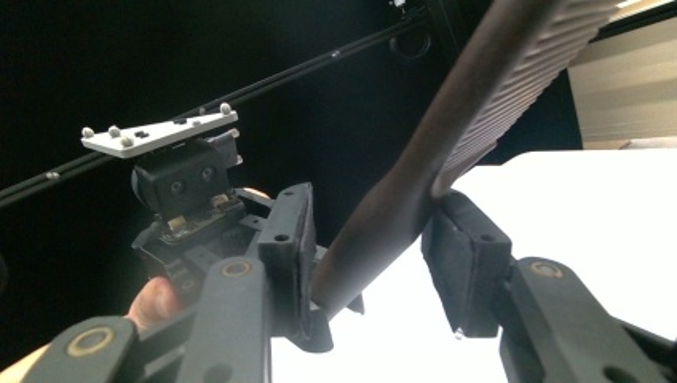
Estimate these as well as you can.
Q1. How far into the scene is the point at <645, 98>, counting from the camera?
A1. 49.7 in

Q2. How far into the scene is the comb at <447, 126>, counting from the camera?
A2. 2.6 in

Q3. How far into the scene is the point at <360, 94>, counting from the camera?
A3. 51.9 in

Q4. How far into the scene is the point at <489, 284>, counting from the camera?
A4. 2.8 in

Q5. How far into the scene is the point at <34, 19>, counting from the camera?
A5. 35.2 in

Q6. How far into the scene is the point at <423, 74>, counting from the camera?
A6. 57.0 in

